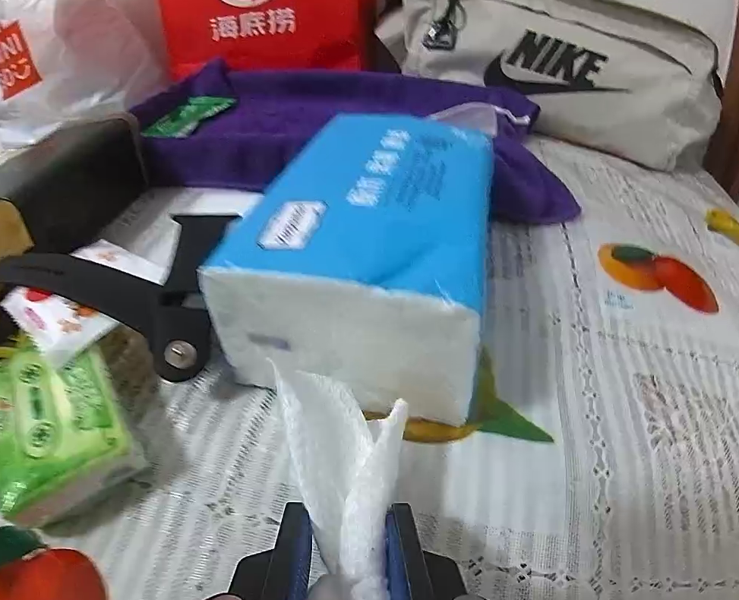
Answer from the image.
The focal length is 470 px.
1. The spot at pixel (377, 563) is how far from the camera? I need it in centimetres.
About 9.9 centimetres from the camera.
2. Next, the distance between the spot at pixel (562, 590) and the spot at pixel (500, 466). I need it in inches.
Roughly 1.9 inches in a straight line.
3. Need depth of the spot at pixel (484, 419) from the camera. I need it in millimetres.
162 millimetres from the camera.
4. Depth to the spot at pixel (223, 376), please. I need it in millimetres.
Looks like 176 millimetres.
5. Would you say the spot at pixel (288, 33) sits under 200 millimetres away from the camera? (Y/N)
N
